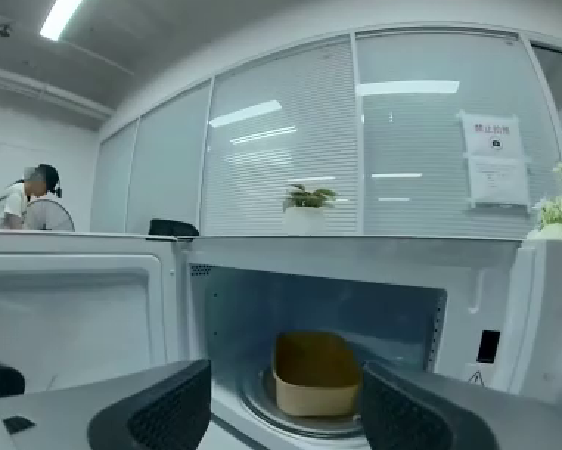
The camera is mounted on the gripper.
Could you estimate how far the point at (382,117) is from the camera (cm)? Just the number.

110

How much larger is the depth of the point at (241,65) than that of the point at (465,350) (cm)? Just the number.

144

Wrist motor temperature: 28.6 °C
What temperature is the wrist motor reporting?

The wrist motor is reporting 28.6 °C.

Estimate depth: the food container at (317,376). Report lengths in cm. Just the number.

29

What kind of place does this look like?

It looks like an indoor workspace or office with glass partitions and strip lights on the ceiling.

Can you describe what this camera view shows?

An open white microwave fills the lower part of the view, with a brown box-shaped container on its round turntable and two dark gripper fingers in front. Behind it are glass panels with blinds, a small potted plant and some paper notices. A person in dark headwear is at the far left, near a fan.

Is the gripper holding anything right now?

No, nothing is gripped.

